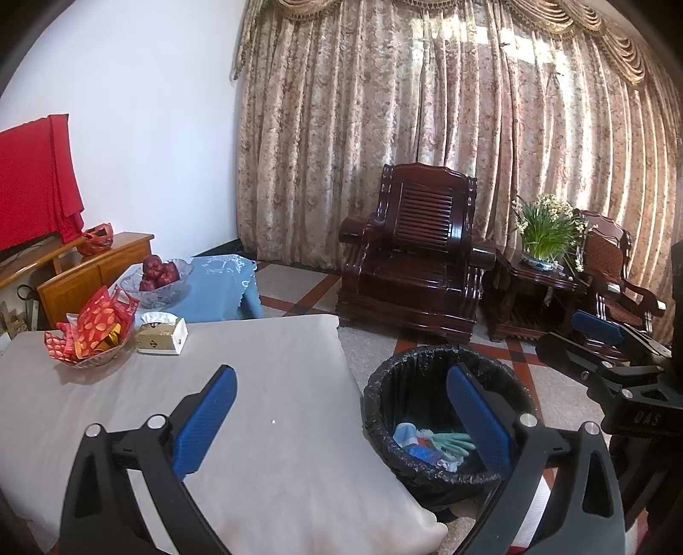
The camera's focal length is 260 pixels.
At what distance from the camera does the tissue box at pixel x=162, y=334 appear? Answer in a sentence.
Answer: Measured from the camera, the tissue box at pixel x=162, y=334 is 476 millimetres away.
How far is the fruit bowl at pixel x=158, y=278 located from the dark wooden armchair at pixel x=418, y=256? Answer in a sentence.
Answer: As the crow flies, the fruit bowl at pixel x=158, y=278 to the dark wooden armchair at pixel x=418, y=256 is 1571 millimetres.
How far back from the beige-covered table at pixel x=264, y=384 is the plant at pixel x=546, y=233 along the optical axis? Answer in a sentence.
Answer: Along the optical axis, the plant at pixel x=546, y=233 is offset behind the beige-covered table at pixel x=264, y=384 by 681 millimetres.
What depth would a depth sensor at the camera report for the green glove at pixel x=452, y=439? Answer in a sentence.
Answer: The green glove at pixel x=452, y=439 has a depth from the camera of 515 millimetres.
Between the black liner at pixel x=386, y=386 and the dark wooden armchair at pixel x=418, y=256, what's closest to the camera? Answer in a sentence.
Answer: Of the two, the black liner at pixel x=386, y=386 and the dark wooden armchair at pixel x=418, y=256, the one nearest the camera is the black liner.
Does the gap between the lens and the fruit bowl at pixel x=158, y=278 exceed 460 millimetres? True or false?
Answer: True.
